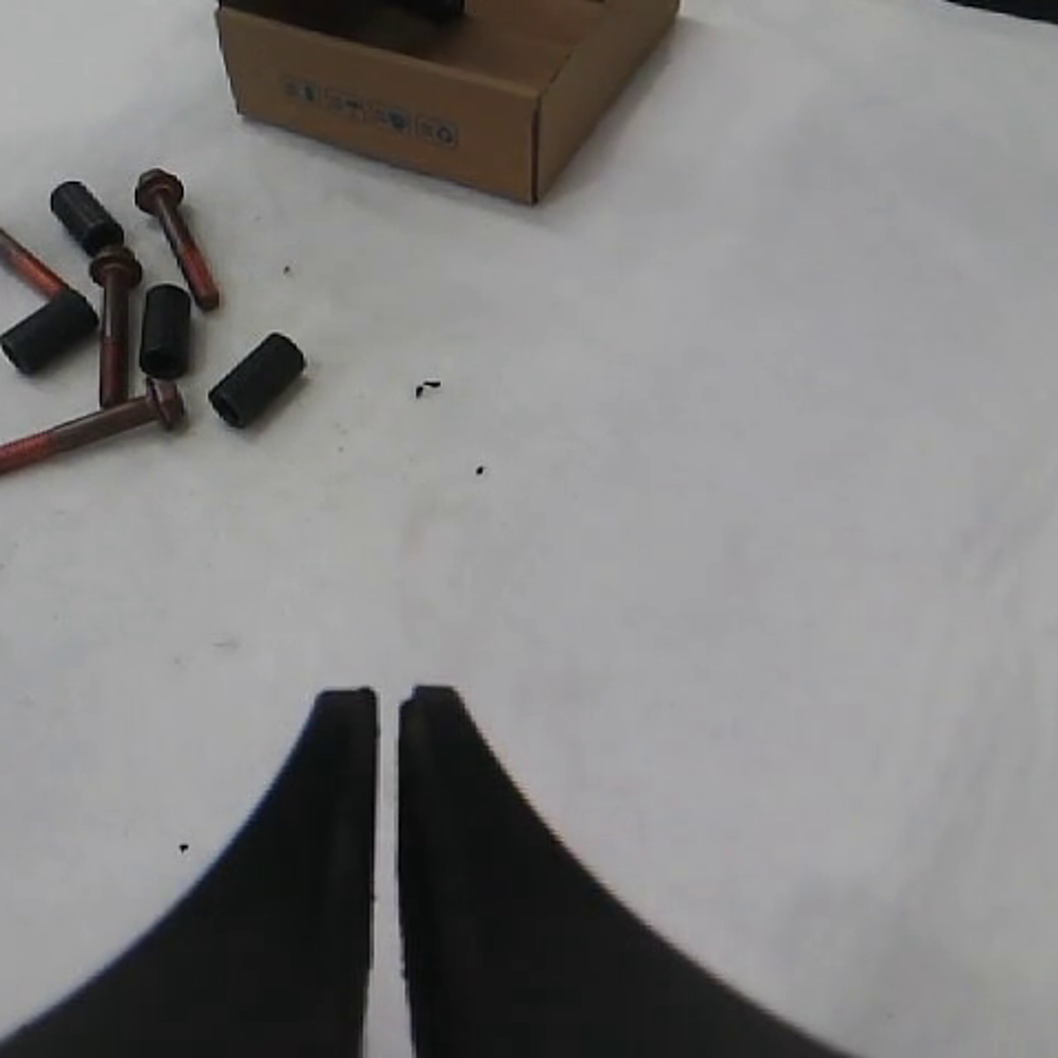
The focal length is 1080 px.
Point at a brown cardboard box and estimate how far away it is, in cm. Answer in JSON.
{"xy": [485, 100], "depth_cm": 40.4}
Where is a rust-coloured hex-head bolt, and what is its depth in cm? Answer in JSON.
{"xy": [160, 189], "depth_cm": 43.9}
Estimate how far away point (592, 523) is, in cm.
34.0
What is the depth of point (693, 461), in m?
0.350
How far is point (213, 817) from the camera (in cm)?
29.6
